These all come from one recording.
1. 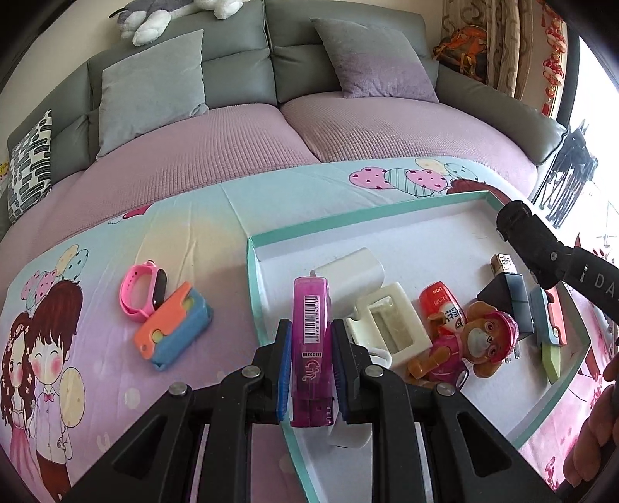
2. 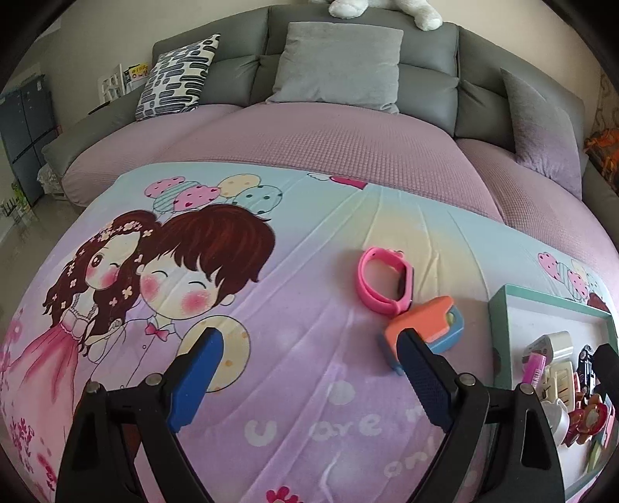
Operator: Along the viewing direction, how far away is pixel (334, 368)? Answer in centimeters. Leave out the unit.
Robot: 16
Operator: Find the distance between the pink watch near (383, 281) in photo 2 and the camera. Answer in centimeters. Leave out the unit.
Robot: 20
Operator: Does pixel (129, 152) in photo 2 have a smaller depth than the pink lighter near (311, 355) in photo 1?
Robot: Nope.
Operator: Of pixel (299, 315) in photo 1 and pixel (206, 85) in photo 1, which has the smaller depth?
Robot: pixel (299, 315) in photo 1
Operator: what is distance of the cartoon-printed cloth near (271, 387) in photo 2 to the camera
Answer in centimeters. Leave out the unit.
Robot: 15
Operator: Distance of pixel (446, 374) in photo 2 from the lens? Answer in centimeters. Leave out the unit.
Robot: 7
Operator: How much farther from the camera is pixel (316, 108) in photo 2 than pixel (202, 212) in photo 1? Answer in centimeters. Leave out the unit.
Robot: 28
